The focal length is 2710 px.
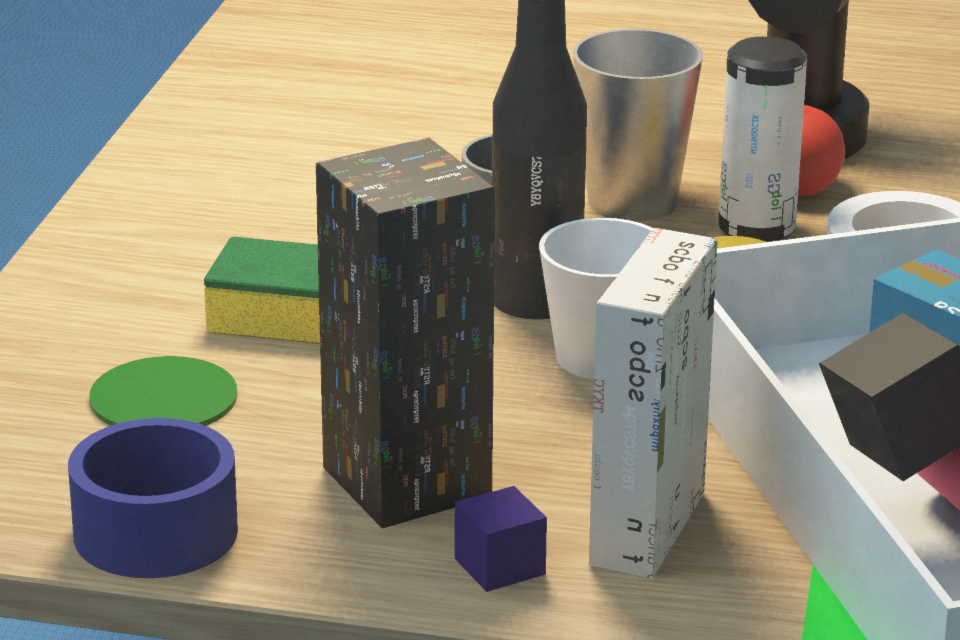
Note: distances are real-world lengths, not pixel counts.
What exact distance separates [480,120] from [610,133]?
0.207m

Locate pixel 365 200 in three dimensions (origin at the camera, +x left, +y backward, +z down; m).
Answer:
(0.061, -1.449, -0.064)

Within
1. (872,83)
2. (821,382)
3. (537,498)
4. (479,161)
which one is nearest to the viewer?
(537,498)

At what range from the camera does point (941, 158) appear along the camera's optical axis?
1.974 meters

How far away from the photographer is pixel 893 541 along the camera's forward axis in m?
1.382

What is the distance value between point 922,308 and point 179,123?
2.151ft

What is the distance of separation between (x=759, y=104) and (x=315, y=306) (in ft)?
1.087

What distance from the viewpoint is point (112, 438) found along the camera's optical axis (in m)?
1.526

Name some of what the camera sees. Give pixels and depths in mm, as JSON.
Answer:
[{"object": "sponge", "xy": [264, 290], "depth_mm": 1707}, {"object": "can", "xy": [762, 138], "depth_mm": 1807}]

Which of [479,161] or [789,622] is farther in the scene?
[479,161]

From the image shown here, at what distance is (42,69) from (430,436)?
241.1 cm

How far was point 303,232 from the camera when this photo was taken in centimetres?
186.0

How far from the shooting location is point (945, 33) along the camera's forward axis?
218.7 centimetres

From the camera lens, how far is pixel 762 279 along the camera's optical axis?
5.532ft

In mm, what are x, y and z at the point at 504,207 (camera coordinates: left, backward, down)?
(-16, -1723, -72)

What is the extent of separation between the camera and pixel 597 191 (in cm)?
187.9

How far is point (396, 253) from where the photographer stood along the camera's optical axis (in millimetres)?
1451

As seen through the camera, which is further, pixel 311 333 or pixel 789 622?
pixel 311 333
